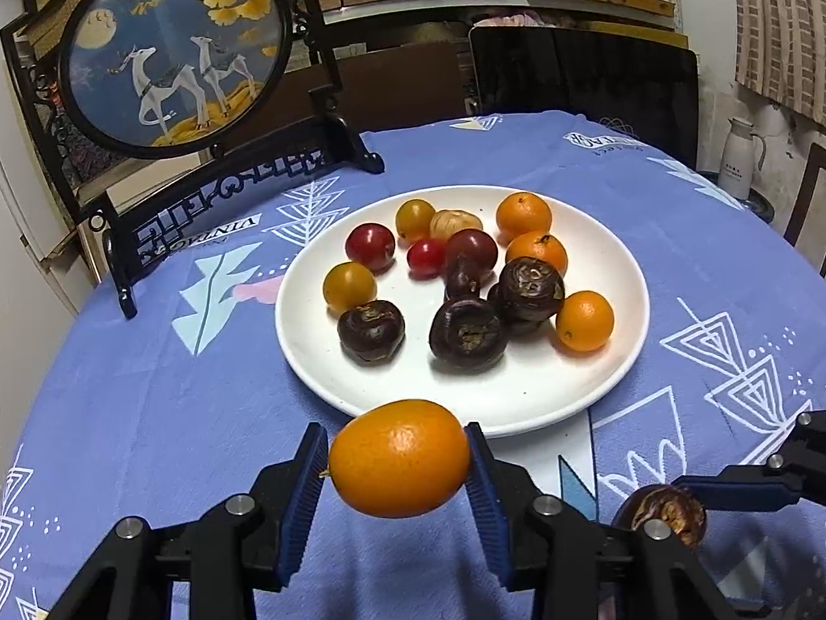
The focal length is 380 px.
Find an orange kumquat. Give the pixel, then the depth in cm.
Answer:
(400, 459), 9.2 centimeters
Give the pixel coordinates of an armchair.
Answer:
There isn't an armchair in this view.
